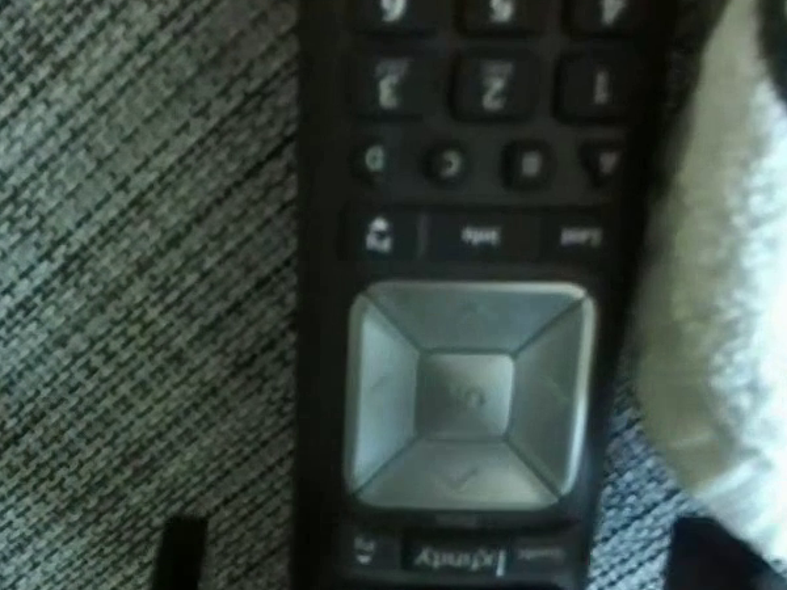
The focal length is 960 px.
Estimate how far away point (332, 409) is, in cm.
13.8
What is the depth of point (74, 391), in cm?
16.7
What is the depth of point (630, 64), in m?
0.12
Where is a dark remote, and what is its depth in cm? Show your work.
Pixel: (482, 85)
Endpoints: (298, 361), (611, 366)
Apparent size = √((611 − 298)² + (366 − 361)²) = 313 px
Real size ≈ 4.3 cm
Distance from the camera = focal length × real size / apparent size = 960 × 4.3 / 313 = 13.2 cm
